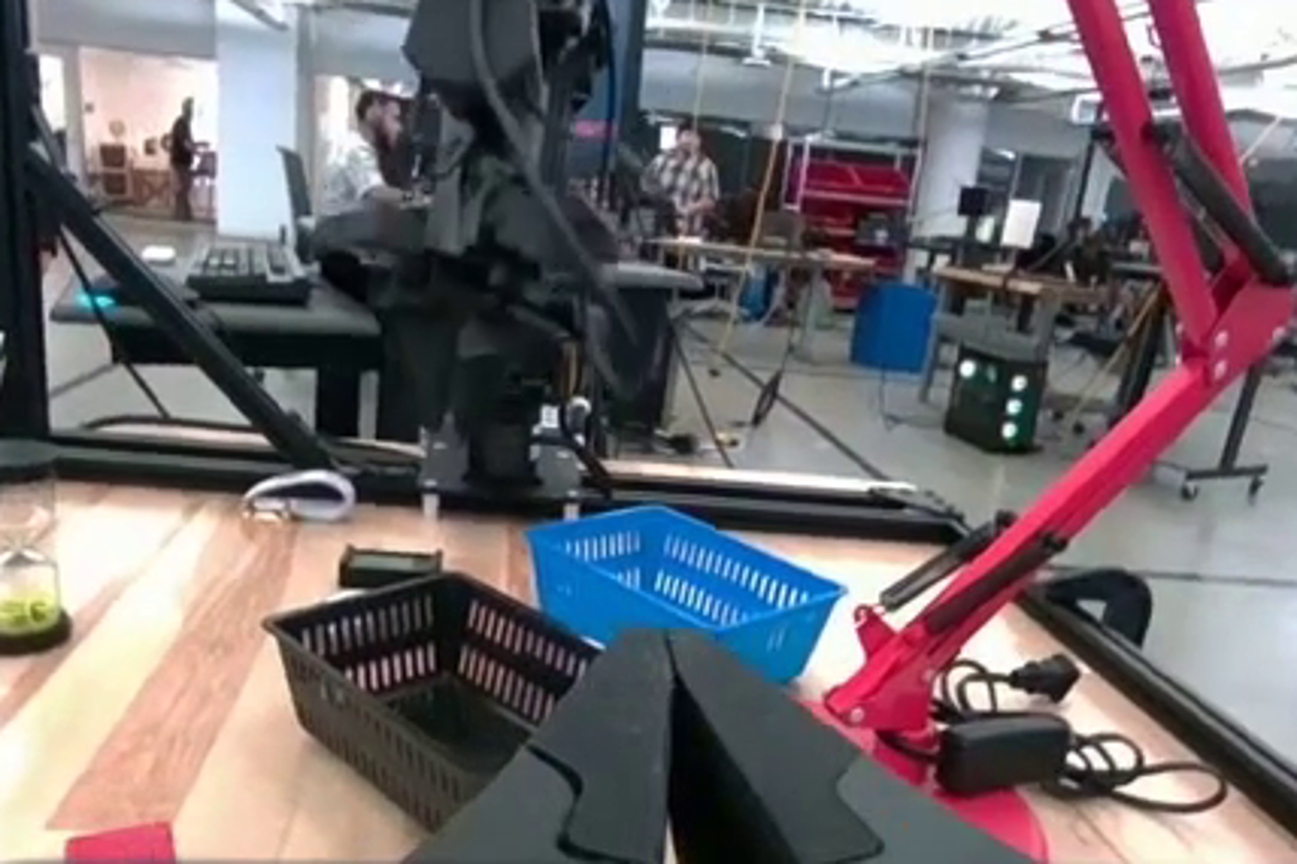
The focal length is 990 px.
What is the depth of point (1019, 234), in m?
4.71
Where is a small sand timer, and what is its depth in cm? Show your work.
Pixel: (7, 468)
Opposite edges: (2, 439), (24, 653)
Size in pixels = sqrt((24 - 2)^2 + (653 - 439)^2) = 215 px
Actual size ≈ 10.6 cm
Distance = focal length * actual size / size in pixels = 990 * 10.6 / 215 = 48.8 cm
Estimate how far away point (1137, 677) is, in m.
0.57
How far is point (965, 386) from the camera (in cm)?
489.4
